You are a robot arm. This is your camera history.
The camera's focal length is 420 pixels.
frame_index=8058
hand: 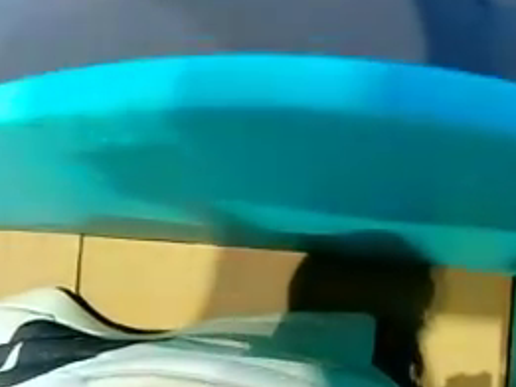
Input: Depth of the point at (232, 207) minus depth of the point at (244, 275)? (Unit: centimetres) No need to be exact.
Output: -7 cm
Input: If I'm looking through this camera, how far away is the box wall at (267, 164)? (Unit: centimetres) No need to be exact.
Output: 7 cm
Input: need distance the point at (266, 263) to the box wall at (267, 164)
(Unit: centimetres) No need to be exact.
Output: 11 cm
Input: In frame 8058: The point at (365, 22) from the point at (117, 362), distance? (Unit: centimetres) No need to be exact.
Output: 20 cm
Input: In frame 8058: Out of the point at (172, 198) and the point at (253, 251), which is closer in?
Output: the point at (172, 198)
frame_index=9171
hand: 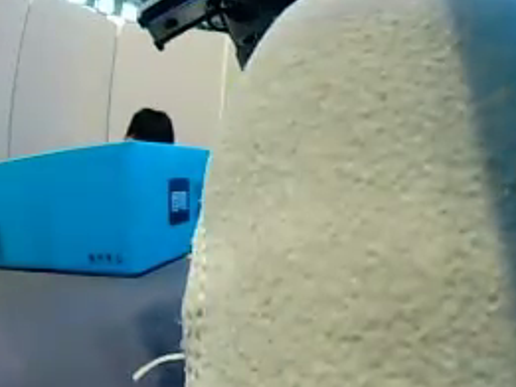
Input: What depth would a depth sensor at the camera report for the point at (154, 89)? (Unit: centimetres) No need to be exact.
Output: 267 cm
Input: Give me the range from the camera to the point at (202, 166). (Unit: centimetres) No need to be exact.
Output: 60 cm
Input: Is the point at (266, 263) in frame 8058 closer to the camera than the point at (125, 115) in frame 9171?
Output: yes
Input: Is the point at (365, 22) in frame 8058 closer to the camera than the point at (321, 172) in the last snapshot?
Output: no
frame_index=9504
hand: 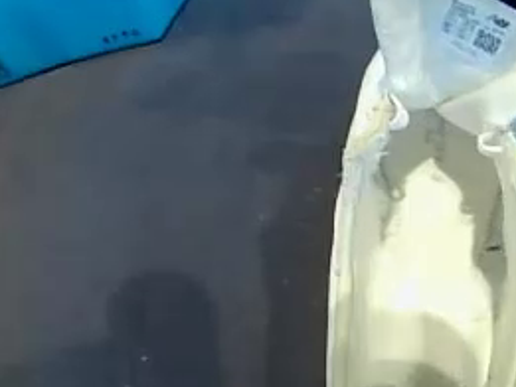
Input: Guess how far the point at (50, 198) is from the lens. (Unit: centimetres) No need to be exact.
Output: 35 cm
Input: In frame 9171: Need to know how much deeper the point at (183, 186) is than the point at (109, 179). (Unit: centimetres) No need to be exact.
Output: 10 cm
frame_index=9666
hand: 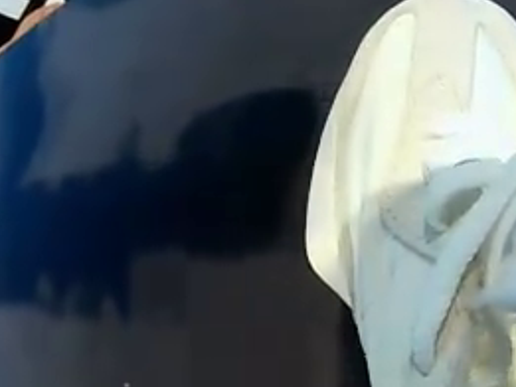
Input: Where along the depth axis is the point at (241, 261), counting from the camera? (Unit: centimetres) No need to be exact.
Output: 22 cm
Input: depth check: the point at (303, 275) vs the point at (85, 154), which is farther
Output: the point at (85, 154)
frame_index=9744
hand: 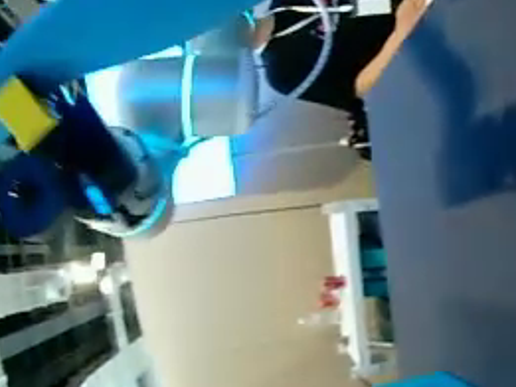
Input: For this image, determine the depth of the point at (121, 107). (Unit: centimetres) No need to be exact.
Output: 44 cm
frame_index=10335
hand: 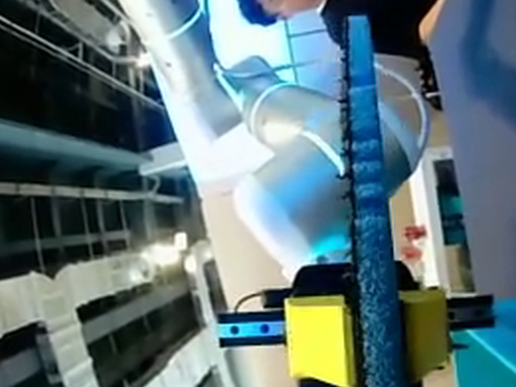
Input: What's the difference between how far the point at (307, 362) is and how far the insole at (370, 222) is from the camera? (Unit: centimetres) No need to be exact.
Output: 4 cm
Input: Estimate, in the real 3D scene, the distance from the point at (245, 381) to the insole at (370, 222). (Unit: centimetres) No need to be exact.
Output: 657 cm
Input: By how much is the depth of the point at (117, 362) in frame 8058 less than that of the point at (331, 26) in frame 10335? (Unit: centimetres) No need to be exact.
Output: 128 cm
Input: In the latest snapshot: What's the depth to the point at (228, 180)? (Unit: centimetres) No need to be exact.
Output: 240 cm
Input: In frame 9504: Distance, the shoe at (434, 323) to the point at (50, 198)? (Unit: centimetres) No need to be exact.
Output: 33 cm
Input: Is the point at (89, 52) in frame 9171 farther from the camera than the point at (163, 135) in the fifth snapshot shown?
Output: yes
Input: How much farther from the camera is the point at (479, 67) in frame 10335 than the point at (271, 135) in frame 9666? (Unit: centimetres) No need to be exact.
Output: 43 cm
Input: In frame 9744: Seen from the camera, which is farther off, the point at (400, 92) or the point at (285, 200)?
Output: the point at (285, 200)
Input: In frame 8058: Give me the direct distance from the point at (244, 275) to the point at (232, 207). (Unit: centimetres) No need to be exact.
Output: 8 cm
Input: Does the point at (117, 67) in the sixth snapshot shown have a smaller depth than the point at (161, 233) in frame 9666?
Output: no
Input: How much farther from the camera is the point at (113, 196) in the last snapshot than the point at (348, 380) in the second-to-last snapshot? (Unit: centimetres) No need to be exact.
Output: 333 cm
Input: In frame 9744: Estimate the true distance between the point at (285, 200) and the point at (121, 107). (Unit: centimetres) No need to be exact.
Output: 198 cm
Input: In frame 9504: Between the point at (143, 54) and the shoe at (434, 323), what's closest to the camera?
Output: the shoe at (434, 323)
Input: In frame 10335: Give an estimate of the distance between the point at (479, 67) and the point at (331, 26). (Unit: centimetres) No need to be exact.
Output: 81 cm
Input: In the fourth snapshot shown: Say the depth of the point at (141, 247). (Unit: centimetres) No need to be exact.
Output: 26 cm
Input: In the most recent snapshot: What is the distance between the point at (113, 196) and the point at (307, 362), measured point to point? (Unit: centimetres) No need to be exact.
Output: 603 cm
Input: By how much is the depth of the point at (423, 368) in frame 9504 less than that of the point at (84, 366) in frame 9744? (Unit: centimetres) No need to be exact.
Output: 523 cm
